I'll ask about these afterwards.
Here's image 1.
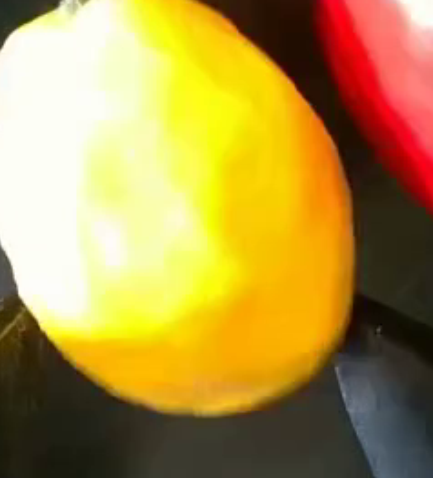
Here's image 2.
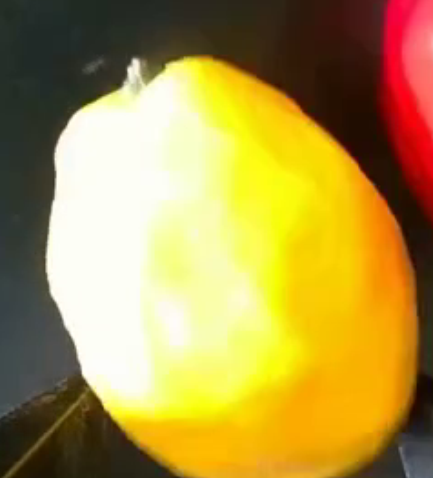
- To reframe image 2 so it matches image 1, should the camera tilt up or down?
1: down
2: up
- 1
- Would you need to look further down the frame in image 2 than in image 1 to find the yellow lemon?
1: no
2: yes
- 2
